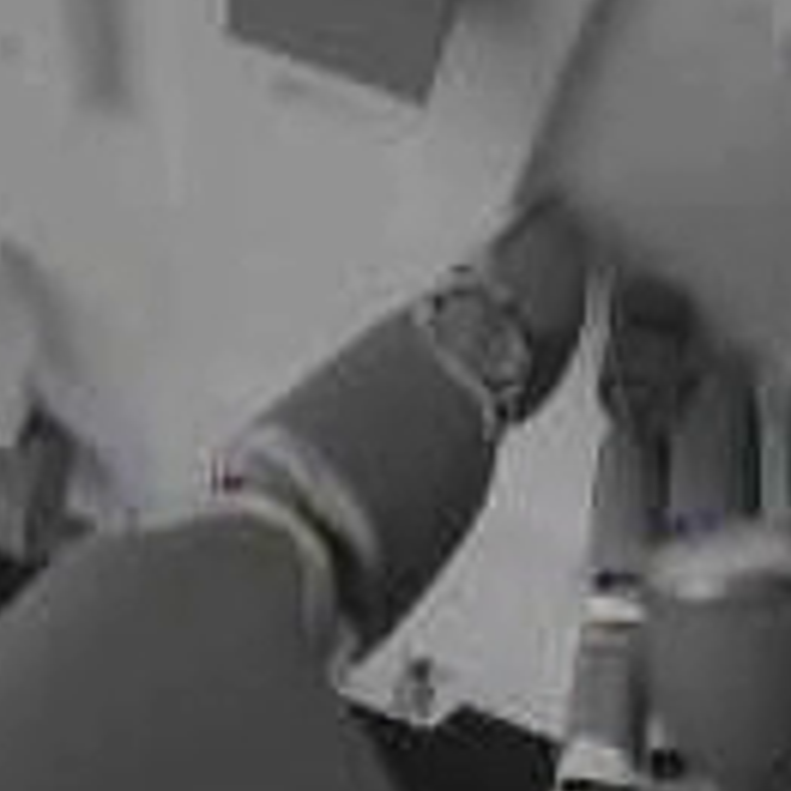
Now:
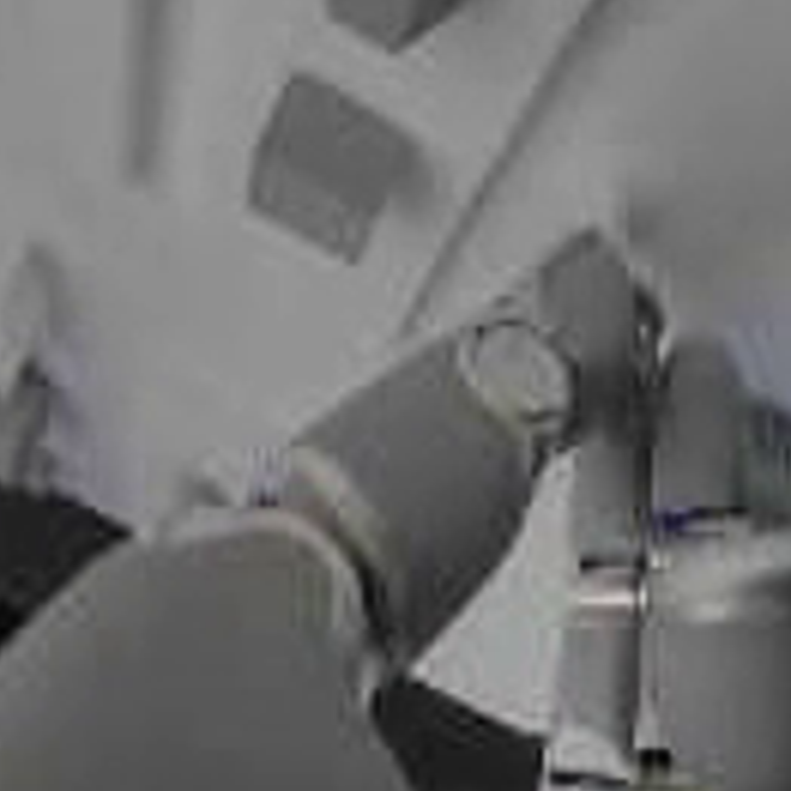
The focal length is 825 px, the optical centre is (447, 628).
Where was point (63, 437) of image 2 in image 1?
[91, 498]
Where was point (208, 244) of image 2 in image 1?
[211, 195]
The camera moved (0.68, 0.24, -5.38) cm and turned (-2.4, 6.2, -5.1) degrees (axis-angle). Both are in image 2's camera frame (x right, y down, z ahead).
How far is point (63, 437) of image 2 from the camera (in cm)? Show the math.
Match in image 1: (91, 498)
Lens distortion: too large to triangulate
Estimated depth ~ 29.4 cm
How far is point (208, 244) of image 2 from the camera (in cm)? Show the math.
Match in image 1: (211, 195)
Lens distortion: too large to triangulate
Estimated depth ~ 17.3 cm
